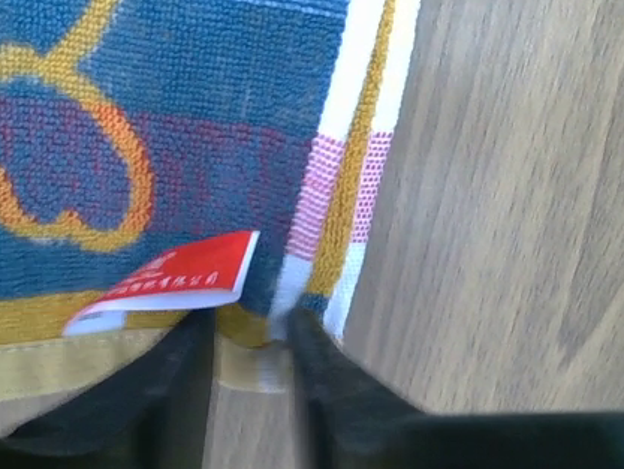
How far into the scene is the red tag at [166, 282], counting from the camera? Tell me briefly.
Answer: Somewhere near 5.3 in.
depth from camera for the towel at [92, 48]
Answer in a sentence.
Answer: The camera is 4.9 in from the towel at [92, 48].
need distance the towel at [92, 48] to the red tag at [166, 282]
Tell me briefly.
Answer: Roughly 2.1 in.
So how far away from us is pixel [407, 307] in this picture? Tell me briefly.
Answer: Approximately 6.3 in.
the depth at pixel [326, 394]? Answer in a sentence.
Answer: It's about 3.4 in away.
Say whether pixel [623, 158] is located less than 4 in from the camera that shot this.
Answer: no
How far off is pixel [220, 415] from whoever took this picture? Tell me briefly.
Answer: Approximately 6.8 in.
